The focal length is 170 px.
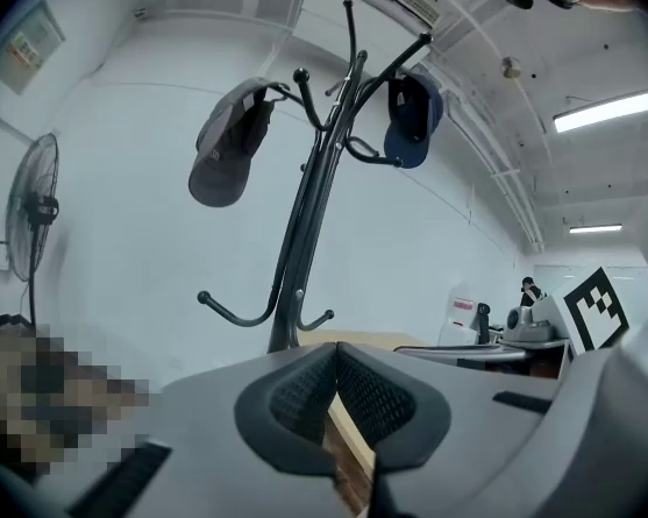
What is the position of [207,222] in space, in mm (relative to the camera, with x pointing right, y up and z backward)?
(-687, 210, -935)

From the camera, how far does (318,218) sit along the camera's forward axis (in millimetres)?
274

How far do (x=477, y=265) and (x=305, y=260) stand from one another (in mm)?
2616

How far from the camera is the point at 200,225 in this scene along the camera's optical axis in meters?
0.922

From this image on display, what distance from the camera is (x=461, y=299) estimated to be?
152.5 centimetres

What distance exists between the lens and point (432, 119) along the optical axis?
0.895 ft

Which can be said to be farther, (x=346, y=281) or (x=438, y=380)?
(x=346, y=281)

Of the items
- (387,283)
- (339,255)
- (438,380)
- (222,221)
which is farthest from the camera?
(387,283)

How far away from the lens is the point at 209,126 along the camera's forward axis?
0.218 m

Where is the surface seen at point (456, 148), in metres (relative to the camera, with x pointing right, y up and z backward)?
(1.692, 1.445, -1.692)

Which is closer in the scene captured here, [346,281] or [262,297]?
[262,297]

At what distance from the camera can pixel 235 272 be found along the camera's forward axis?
1.000m

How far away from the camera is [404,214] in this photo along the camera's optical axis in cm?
139.8

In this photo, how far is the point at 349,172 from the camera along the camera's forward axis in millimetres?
1219

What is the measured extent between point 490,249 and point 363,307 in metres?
2.368

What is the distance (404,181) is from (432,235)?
1.958ft

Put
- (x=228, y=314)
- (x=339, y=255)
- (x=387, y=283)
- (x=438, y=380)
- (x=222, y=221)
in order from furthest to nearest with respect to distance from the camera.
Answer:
(x=387, y=283), (x=339, y=255), (x=222, y=221), (x=228, y=314), (x=438, y=380)

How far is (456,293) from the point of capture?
1.599m

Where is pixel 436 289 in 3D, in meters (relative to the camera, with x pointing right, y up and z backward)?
(1.139, -0.311, -1.568)

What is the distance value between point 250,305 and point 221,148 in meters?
0.928

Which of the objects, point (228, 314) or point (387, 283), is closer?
point (228, 314)

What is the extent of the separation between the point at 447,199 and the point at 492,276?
1.662 m

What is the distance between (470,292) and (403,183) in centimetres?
134.2
